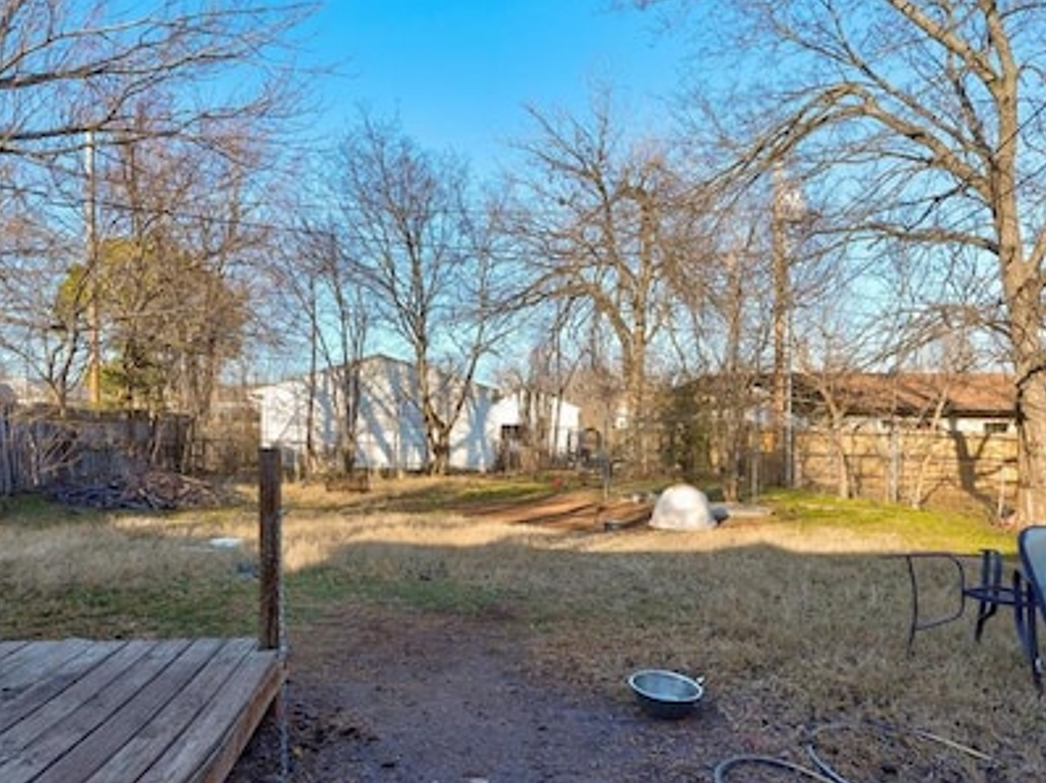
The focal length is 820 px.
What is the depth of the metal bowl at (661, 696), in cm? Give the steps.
Opposite edges: (626, 684), (704, 698)
True size ≈ 35.6 cm
Size in pixels = √((704 − 626)² + (698 − 684)²) = 79 px
Distance from the camera = focal length × true size ÷ size in pixels = 820 × 35.6 ÷ 79 = 369.5 cm
